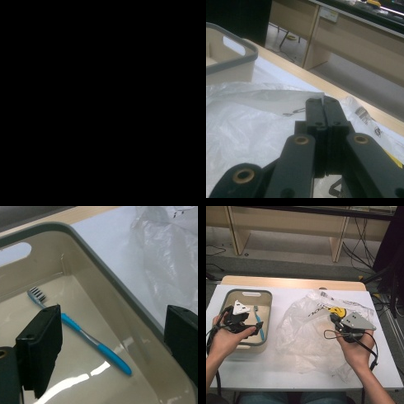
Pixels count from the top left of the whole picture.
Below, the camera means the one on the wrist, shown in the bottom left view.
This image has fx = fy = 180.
Q: In this picture, how far from the camera is the toothbrush @ (82, 333) (m)?
A: 0.228 metres
Q: dist the toothbrush @ (82, 333) to the surface at (119, 375) (m)?
A: 0.067 metres
Q: does the surface at (195, 377) sit closer to the lens than the surface at (64, 313) does
A: Yes
Q: Can you measure the surface at (195, 377) to the surface at (64, 313) (m)?
A: 0.188 metres
Q: Pick the farther one: the surface at (114, 315) or the surface at (145, 265).
A: The surface at (145, 265)
Q: whether the surface at (53, 373) is farther from the viewer than the surface at (0, 299)
A: No
Q: how far away is the surface at (119, 375) from the camera in this shot
Measure in m.
A: 0.206 metres
